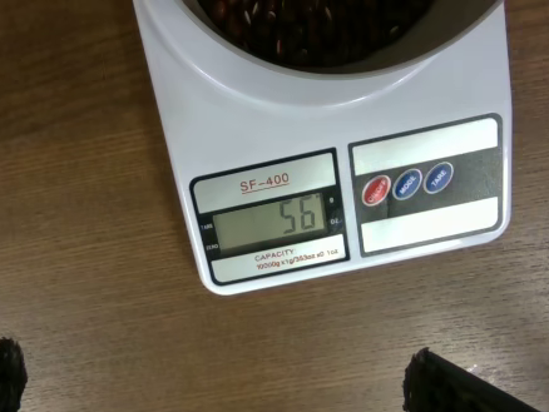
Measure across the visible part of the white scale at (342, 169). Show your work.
Actual span ≈ 15.5 cm
Edges: (168, 147), (510, 147)
Apparent span = 510 - 168 = 342 px
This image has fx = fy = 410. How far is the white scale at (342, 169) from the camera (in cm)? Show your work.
Distance = focal length · actual span / apparent span = 410 · 15.5 / 342 = 18.6 cm
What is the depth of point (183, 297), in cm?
22.1
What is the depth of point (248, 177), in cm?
18.7
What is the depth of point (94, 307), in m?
0.22
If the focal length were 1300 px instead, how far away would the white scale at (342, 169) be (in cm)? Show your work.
Distance = focal length · actual span / apparent span = 1300 · 15.5 / 342 = 58.9 cm
